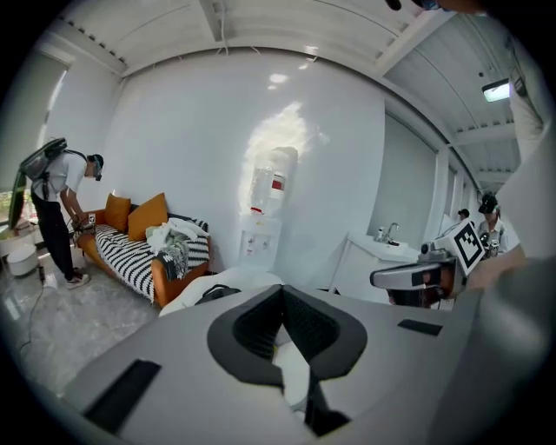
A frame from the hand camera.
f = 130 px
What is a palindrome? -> A palindrome is a word or phrase that reads the same forwards and backwards.
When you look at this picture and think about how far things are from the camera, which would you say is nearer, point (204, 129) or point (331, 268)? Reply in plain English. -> I'd say point (204, 129).
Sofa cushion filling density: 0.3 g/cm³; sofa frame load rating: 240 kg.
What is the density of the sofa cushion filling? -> 0.3 g/cm³
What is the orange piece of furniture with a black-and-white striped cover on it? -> A sofa
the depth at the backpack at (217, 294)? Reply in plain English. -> Roughly 58.5 cm from the viewpoint.
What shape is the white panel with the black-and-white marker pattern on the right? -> Square
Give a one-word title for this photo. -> Workspace
